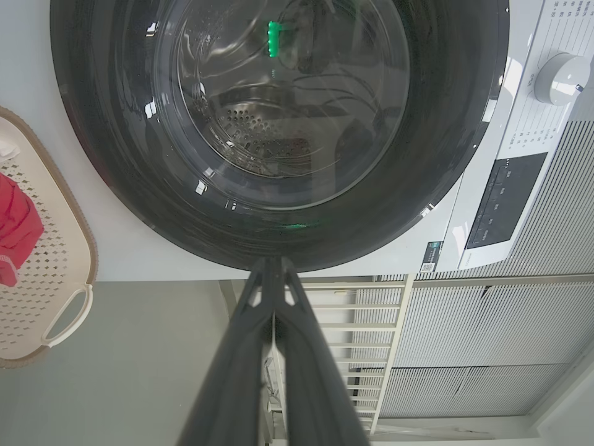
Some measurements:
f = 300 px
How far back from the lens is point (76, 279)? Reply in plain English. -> Depth: 49.2 centimeters.
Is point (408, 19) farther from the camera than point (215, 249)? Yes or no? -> no
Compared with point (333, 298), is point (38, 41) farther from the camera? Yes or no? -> no
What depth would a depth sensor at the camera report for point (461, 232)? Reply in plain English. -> 49.7 centimeters, roughly.
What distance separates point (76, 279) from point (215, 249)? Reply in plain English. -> It comes to 26.9 centimeters.
